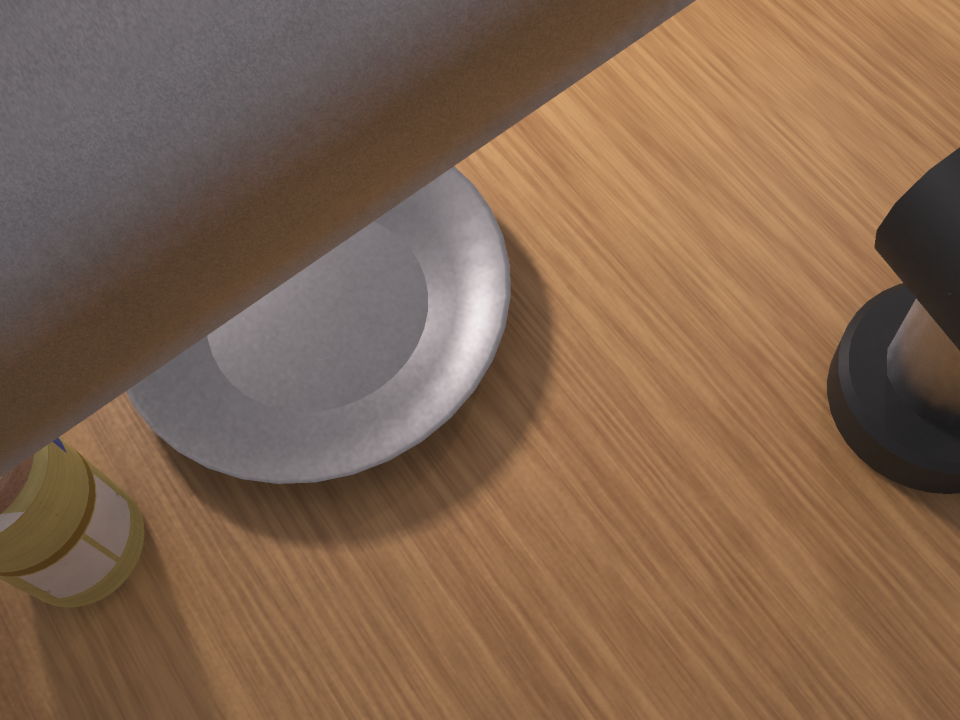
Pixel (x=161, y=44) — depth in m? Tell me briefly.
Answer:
Around 0.114 meters.
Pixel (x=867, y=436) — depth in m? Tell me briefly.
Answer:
Around 0.511 meters.
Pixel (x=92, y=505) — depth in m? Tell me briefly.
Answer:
Around 0.487 meters.
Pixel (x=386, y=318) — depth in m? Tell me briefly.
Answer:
Around 0.586 meters.
